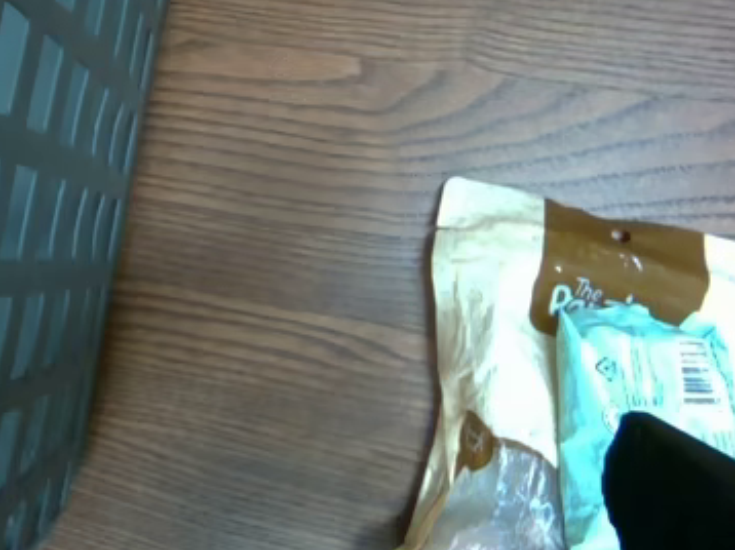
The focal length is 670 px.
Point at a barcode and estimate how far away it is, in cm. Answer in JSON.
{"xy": [694, 362], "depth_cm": 25.3}
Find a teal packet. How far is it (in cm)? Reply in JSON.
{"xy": [641, 364], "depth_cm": 24.5}
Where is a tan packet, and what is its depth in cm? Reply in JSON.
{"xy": [530, 257], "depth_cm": 27.3}
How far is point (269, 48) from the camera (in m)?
0.323
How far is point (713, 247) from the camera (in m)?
0.282
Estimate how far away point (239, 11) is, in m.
0.327
